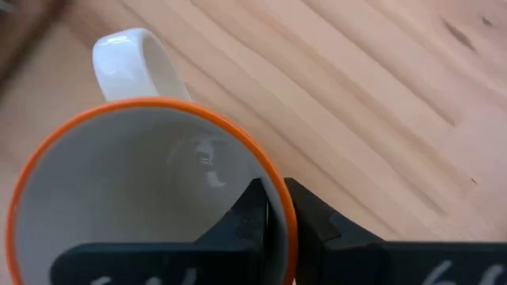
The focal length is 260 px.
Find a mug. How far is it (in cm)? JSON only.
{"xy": [139, 172], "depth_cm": 11.0}
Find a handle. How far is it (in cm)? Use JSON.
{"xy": [136, 74], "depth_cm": 11.4}
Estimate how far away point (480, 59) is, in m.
0.185
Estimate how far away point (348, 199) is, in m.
0.192
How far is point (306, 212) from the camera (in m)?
0.074
